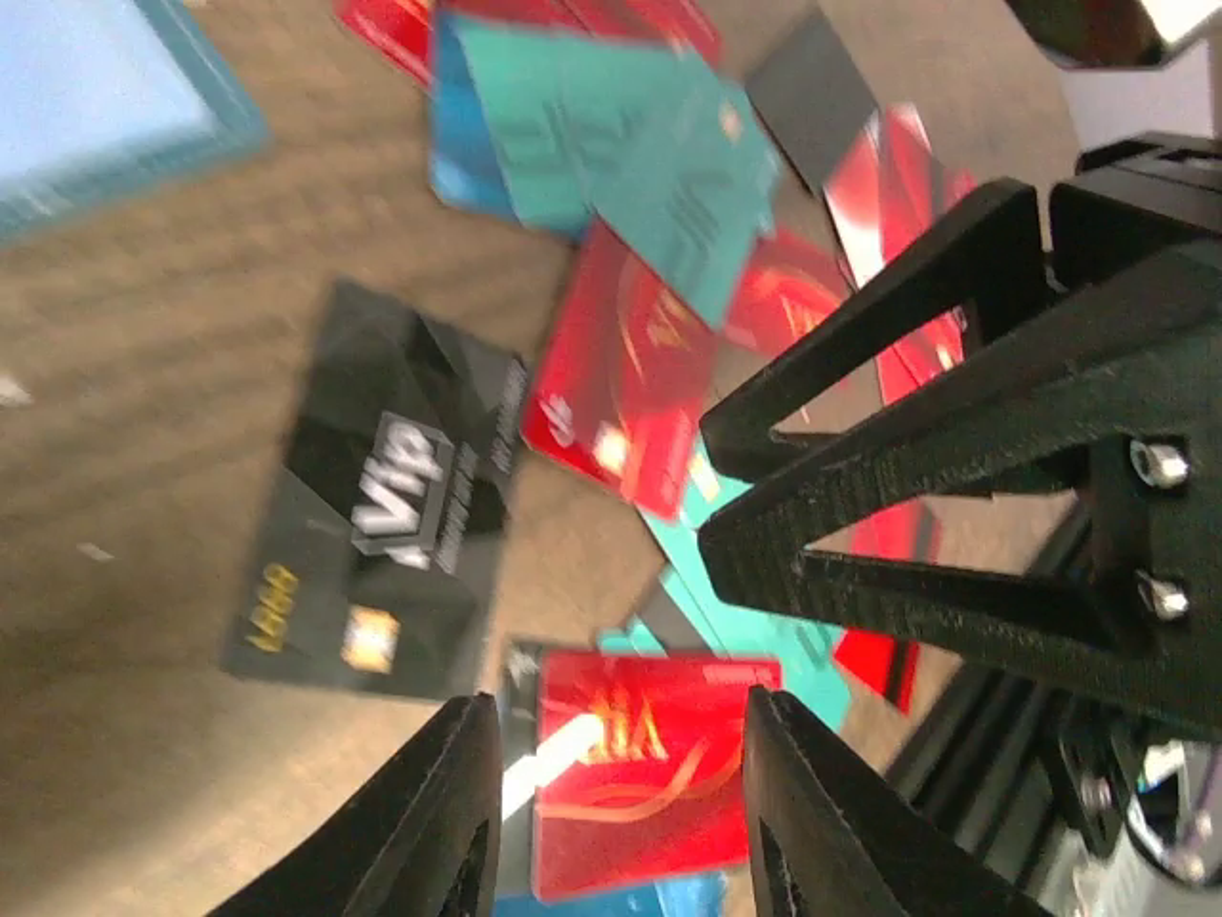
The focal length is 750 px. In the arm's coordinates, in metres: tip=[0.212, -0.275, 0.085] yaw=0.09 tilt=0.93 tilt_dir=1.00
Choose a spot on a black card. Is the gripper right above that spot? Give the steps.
Black card: at (367, 597)
Spot straight below the gripper: (384, 708)
Error right in the image: about -0.005 m
Error up in the image: about 0.023 m
Image right, in the arm's axes = (cos(yaw), sin(yaw)) = (cos(0.09), sin(0.09)) = (0.996, 0.090)
Image up, in the arm's axes = (-sin(yaw), cos(yaw)) = (-0.090, 0.996)
Move = error right * image right + error up * image up = -0.005 * (0.996, 0.090) + 0.023 * (-0.090, 0.996) = (-0.007, 0.022) m
New position = tip + move = (0.212, -0.275) + (-0.007, 0.022) = (0.205, -0.253) m
Length of the move = sqrt((-0.007)^2 + 0.022^2) = 0.023 m
Lined up (within 0.02 m)? 0.023 >= 0.02, so no
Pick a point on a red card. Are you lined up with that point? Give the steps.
Red card: at (625, 373)
Spot straight below the gripper: (384, 708)
Error right in the image: about 0.062 m
Error up in the image: about 0.087 m
Image right, in the arm's axes = (cos(yaw), sin(yaw)) = (cos(0.09), sin(0.09)) = (0.996, 0.090)
Image up, in the arm's axes = (-sin(yaw), cos(yaw)) = (-0.090, 0.996)
Move = error right * image right + error up * image up = 0.062 * (0.996, 0.090) + 0.087 * (-0.090, 0.996) = (0.054, 0.092) m
New position = tip + move = (0.212, -0.275) + (0.054, 0.092) = (0.266, -0.183) m
Length of the move = sqrt(0.054^2 + 0.092^2) = 0.107 m
Lined up (within 0.02 m)? 0.107 >= 0.02, so no
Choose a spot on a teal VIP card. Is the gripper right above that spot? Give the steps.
Teal VIP card: at (690, 191)
Spot straight below the gripper: (384, 708)
Error right in the image: about 0.087 m
Error up in the image: about 0.153 m
Image right, in the arm's axes = (cos(yaw), sin(yaw)) = (cos(0.09), sin(0.09)) = (0.996, 0.090)
Image up, in the arm's axes = (-sin(yaw), cos(yaw)) = (-0.090, 0.996)
Move = error right * image right + error up * image up = 0.087 * (0.996, 0.090) + 0.153 * (-0.090, 0.996) = (0.073, 0.160) m
New position = tip + move = (0.212, -0.275) + (0.073, 0.160) = (0.285, -0.115) m
Length of the move = sqrt(0.073^2 + 0.160^2) = 0.176 m
Lined up (within 0.02 m)? 0.176 >= 0.02, so no
